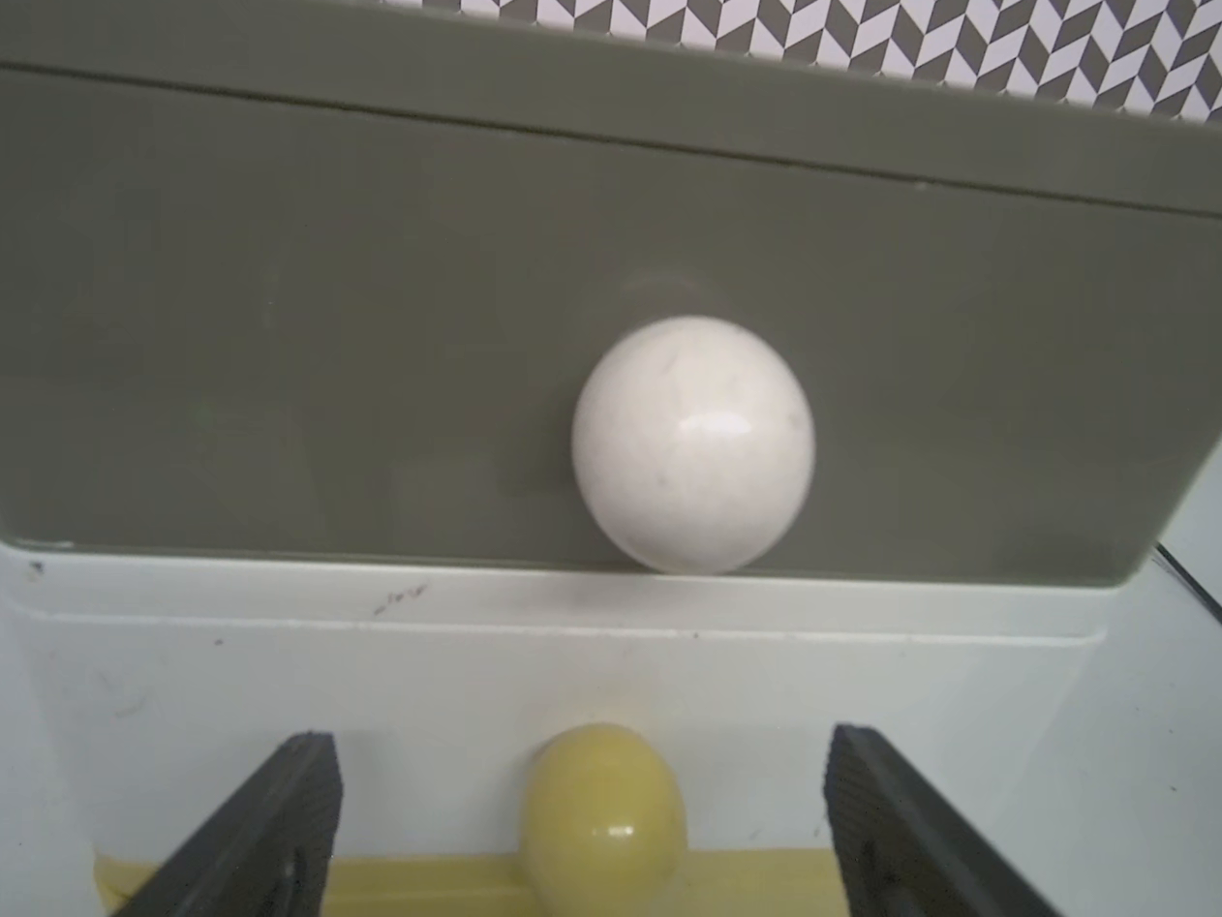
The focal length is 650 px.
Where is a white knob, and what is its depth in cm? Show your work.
Location: (692, 418)
Endpoints: (572, 445), (814, 445)
Span in the image = 814 - 572 = 242 px
True span ≈ 2.9 cm
Depth = focal length × true span / span in the image = 650 × 2.9 / 242 = 7.8 cm
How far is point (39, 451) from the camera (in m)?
0.091
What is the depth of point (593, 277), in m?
0.087
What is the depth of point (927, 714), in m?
0.124
